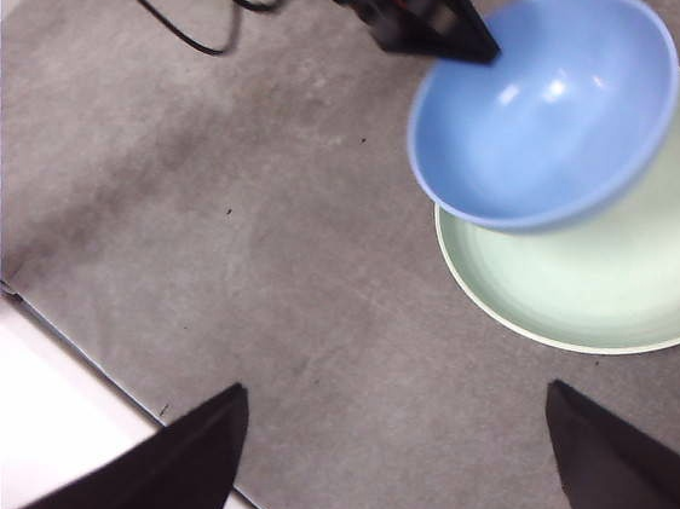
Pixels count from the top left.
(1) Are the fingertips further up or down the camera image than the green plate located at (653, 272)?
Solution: down
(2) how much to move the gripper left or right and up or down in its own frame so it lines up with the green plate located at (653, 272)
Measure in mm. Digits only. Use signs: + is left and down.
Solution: -149, 45
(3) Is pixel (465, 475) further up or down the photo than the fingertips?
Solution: down
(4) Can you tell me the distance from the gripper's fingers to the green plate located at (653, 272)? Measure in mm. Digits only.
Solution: 247
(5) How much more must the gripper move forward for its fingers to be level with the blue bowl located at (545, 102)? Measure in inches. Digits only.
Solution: 9.0
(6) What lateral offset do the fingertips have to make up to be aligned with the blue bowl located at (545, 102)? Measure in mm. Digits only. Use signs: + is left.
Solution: -86
